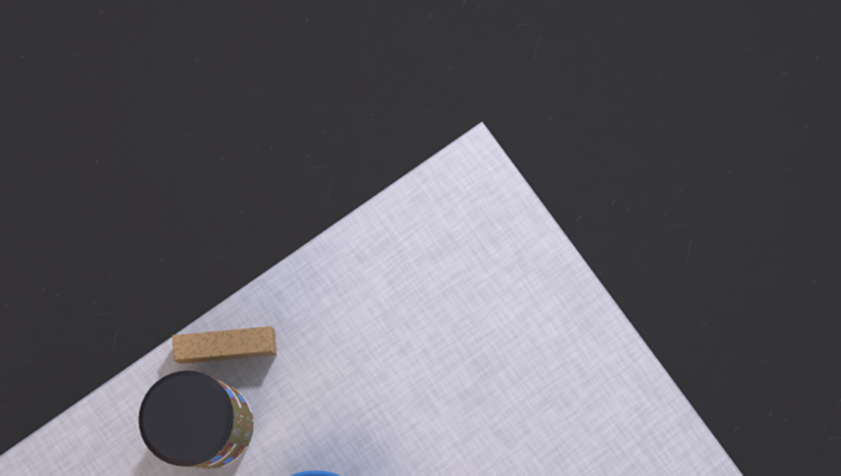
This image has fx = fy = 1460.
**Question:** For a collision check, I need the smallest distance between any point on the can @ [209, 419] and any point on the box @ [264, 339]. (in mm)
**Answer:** 16

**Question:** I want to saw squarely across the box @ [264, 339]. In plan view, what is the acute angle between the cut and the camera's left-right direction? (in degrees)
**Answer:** 88

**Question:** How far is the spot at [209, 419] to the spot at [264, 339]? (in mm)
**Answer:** 115

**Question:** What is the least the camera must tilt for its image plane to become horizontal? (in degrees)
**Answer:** 10

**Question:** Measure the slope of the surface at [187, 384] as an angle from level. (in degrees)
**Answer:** 0

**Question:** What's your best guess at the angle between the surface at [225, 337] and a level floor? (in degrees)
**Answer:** 0

